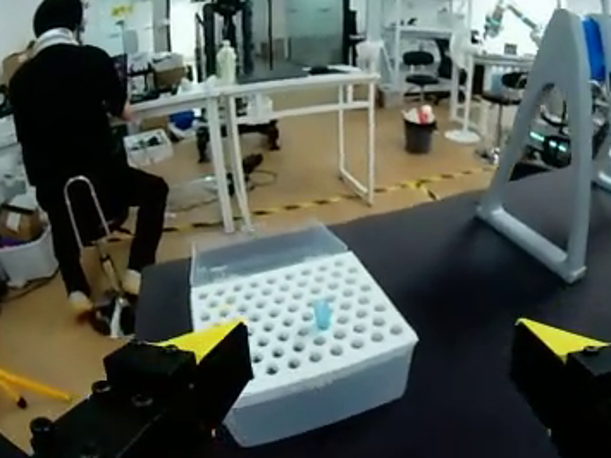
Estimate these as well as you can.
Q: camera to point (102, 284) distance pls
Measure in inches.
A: 62.3
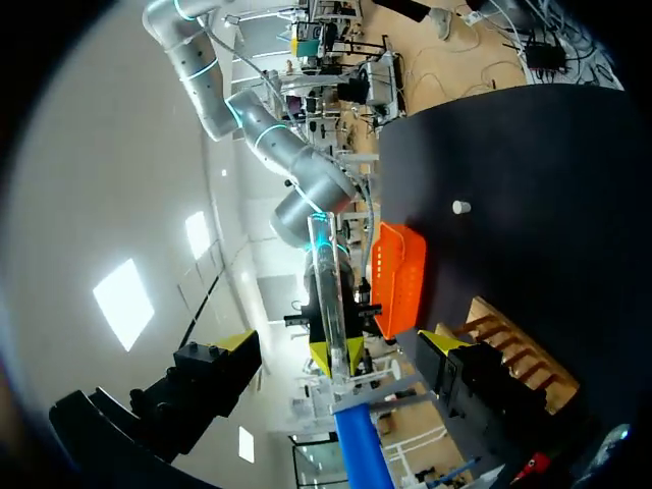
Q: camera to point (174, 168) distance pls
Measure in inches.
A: 79.9
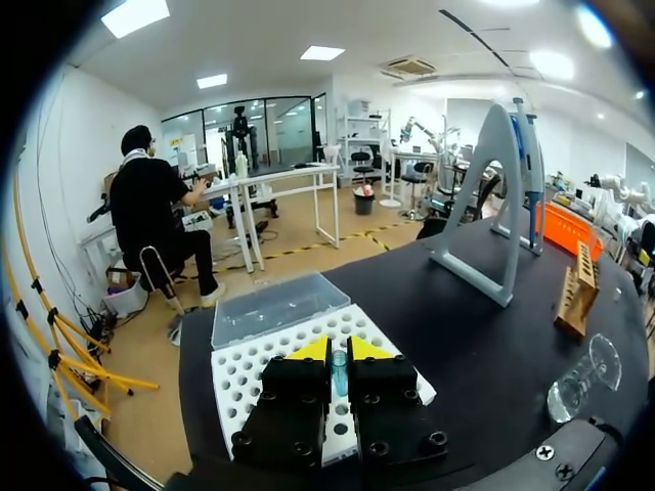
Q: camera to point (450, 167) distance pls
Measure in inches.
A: 72.9
